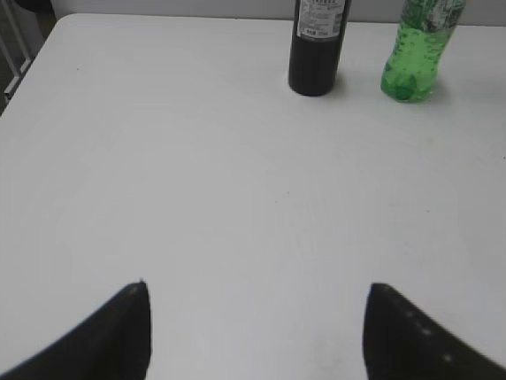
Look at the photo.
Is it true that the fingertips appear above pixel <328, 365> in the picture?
yes
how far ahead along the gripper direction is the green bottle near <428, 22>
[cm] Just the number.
39.2
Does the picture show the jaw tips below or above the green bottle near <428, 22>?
below
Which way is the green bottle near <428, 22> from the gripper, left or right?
right
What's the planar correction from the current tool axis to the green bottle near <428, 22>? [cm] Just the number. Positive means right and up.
[18.3, 8.1]
